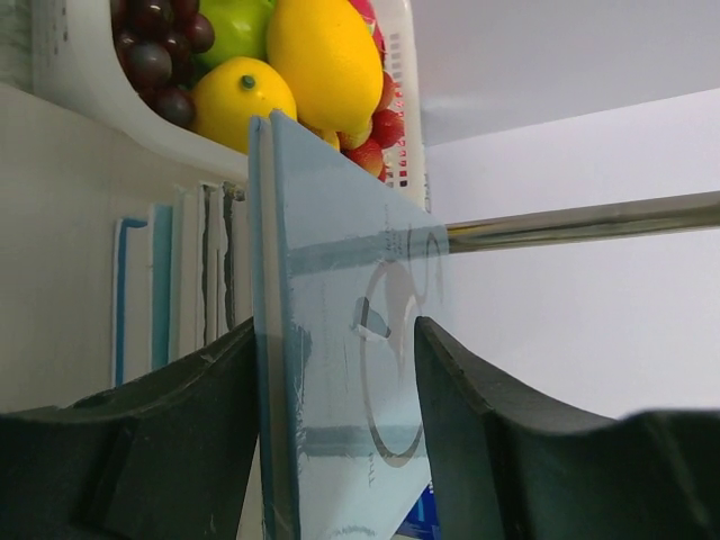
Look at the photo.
Which one is more in the foreground, pixel (x=491, y=393) or pixel (x=34, y=314)?
Answer: Pixel (x=491, y=393).
Which one is more in the foreground, pixel (x=170, y=297) or pixel (x=556, y=311)?
Answer: Pixel (x=170, y=297).
Which one is more in the foreground, pixel (x=424, y=347) or pixel (x=161, y=215)?
Answer: Pixel (x=424, y=347).
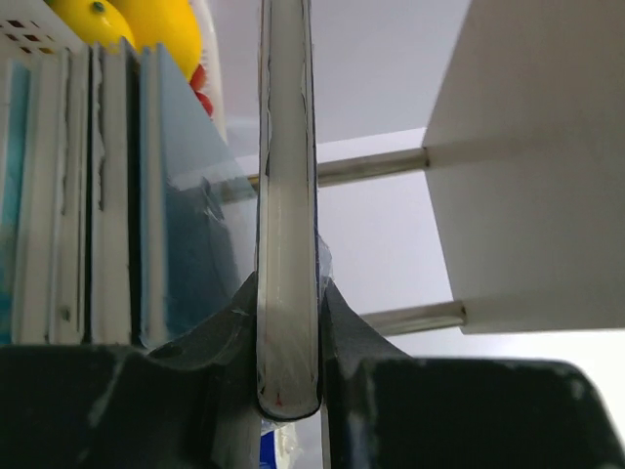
Which one is more in the foreground, pixel (x=314, y=260) or pixel (x=415, y=265)?
Answer: Pixel (x=314, y=260).
Which one is more in the foreground, pixel (x=322, y=127) or pixel (x=595, y=57)?
Answer: Pixel (x=595, y=57).
Which one is more in the foreground, pixel (x=401, y=86) or pixel (x=592, y=74)?
Answer: Pixel (x=592, y=74).
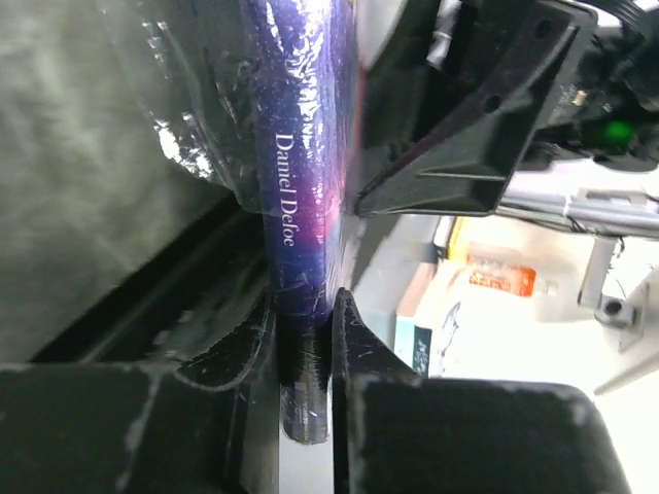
Which one is more in the foreground, pixel (x=304, y=95) or pixel (x=626, y=218)?
Answer: Pixel (x=304, y=95).
Which one is more in the foreground, pixel (x=163, y=162) or pixel (x=278, y=141)?
Answer: Pixel (x=278, y=141).
Which one is more in the foreground, pixel (x=50, y=22) or pixel (x=136, y=273)?
Answer: Pixel (x=50, y=22).
